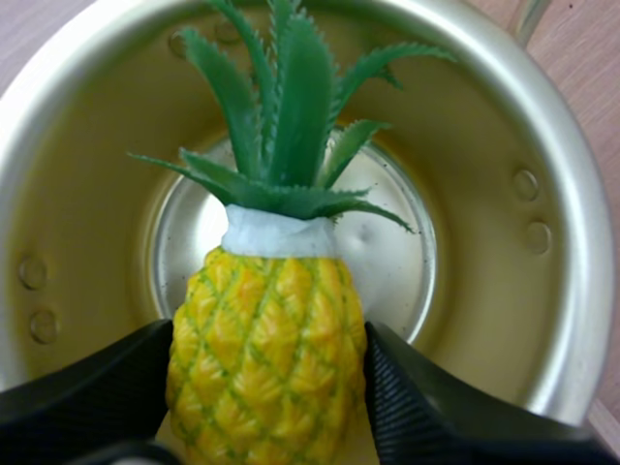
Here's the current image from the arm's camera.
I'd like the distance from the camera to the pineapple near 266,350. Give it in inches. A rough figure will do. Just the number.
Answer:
3
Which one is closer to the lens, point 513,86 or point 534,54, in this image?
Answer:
point 513,86
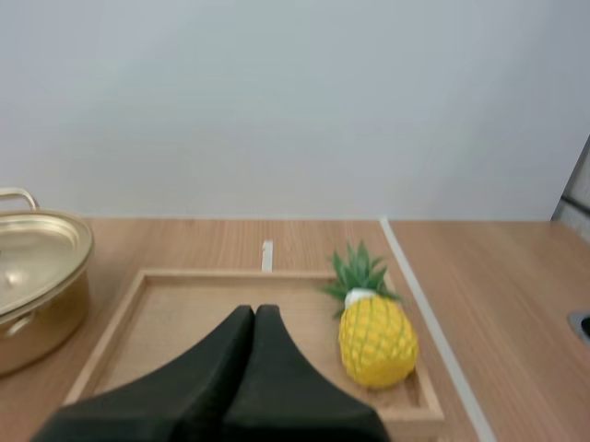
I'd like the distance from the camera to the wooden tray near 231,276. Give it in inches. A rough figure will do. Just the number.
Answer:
14
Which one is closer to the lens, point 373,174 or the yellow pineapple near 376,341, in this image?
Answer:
yellow pineapple near 376,341
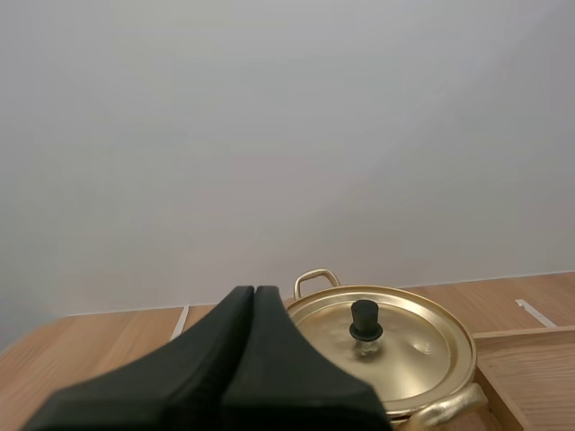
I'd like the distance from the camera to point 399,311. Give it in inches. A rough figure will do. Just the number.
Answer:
13
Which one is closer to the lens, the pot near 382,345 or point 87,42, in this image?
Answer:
pot near 382,345
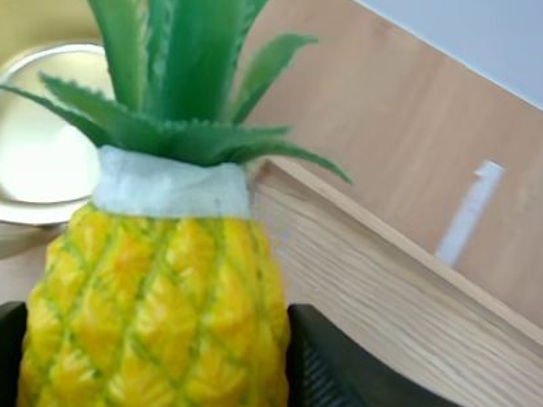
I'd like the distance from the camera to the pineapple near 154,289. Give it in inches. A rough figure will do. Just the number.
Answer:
3
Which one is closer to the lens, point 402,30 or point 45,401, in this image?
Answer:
point 45,401
